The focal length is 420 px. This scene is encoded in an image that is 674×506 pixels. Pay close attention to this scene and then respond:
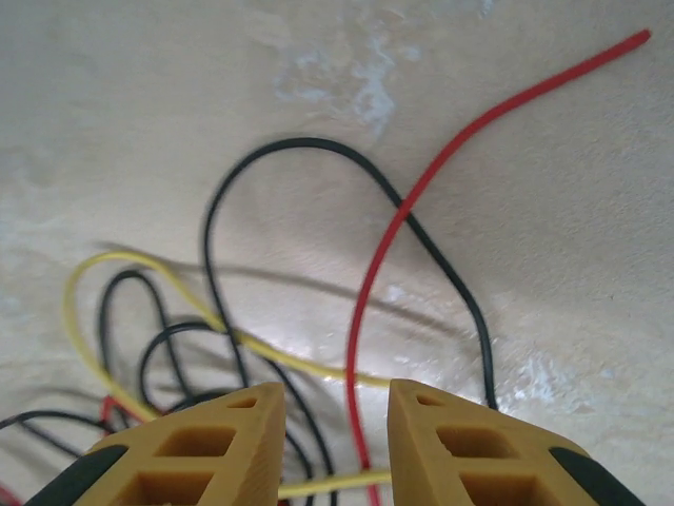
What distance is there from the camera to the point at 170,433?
70 millimetres

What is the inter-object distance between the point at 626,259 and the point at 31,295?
0.753ft

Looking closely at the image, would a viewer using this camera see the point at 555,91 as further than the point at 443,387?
No

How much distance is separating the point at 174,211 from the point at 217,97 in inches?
1.77

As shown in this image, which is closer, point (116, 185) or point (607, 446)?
point (607, 446)

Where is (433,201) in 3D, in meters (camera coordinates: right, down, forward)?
(0.032, -0.016, 0.134)

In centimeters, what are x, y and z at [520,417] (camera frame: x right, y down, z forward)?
(6.3, 5.7, 14.0)

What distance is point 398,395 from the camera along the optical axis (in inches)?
3.26

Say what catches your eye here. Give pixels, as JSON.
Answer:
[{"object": "red strand", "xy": [358, 314]}]

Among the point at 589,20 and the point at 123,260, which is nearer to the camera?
the point at 589,20

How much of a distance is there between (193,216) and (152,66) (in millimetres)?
55

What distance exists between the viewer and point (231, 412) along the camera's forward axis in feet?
0.248

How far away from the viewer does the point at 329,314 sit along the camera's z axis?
15.0 cm

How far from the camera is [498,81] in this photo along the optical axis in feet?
0.403

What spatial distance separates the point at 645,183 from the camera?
119mm

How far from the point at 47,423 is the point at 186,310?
100mm

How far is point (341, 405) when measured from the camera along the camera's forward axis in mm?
155

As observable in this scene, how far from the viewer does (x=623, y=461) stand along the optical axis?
0.135 meters
